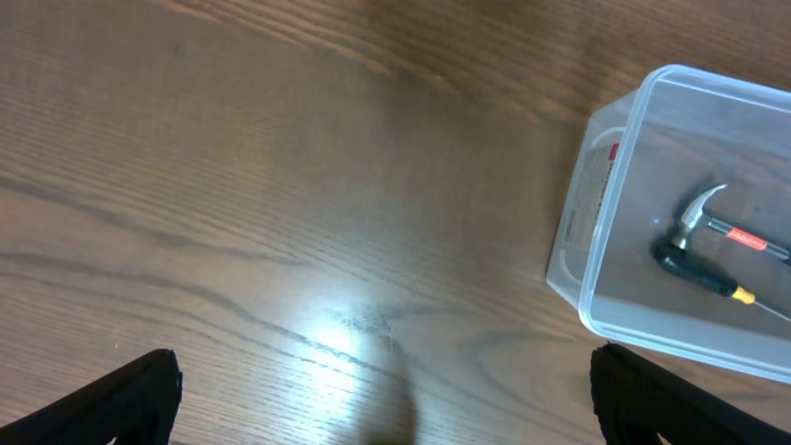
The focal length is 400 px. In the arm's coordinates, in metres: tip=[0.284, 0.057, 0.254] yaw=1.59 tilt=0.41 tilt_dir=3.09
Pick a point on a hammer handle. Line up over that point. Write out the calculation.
Hammer handle: pixel (737, 234)
Spot straight below the gripper: (388, 246)
Error right in the image ≈ 0.315 m
Error up in the image ≈ 0.013 m
Image right, in the arm's axes = (cos(yaw), sin(yaw)) = (cos(1.59), sin(1.59)) = (-0.019, 1.000)
Image up, in the arm's axes = (-sin(yaw), cos(yaw)) = (-1.000, -0.019)
Move = error right × image right + error up × image up = 0.315 × (-0.019, 1.000) + 0.013 × (-1.000, -0.019) = (-0.019, 0.315) m
Target = tip + move = (0.284, 0.057) + (-0.019, 0.315) = (0.265, 0.372) m
Length of the move = √((-0.019)² + 0.315²) = 0.316 m
Lined up already (within 0.02 m)? 0.316 ≥ 0.02, so no
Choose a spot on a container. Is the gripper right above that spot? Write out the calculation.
Container: pixel (693, 134)
Spot straight below the gripper: (388, 246)
Error right in the image ≈ 0.273 m
Error up in the image ≈ 0.103 m
Image right, in the arm's axes = (cos(yaw), sin(yaw)) = (cos(1.59), sin(1.59)) = (-0.019, 1.000)
Image up, in the arm's axes = (-sin(yaw), cos(yaw)) = (-1.000, -0.019)
Move = error right × image right + error up × image up = 0.273 × (-0.019, 1.000) + 0.103 × (-1.000, -0.019) = (-0.108, 0.271) m
Target = tip + move = (0.284, 0.057) + (-0.108, 0.271) = (0.176, 0.328) m
Length of the move = √((-0.108)² + 0.271²) = 0.292 m
Lined up (within 0.02 m)? 0.292 ≥ 0.02, so no
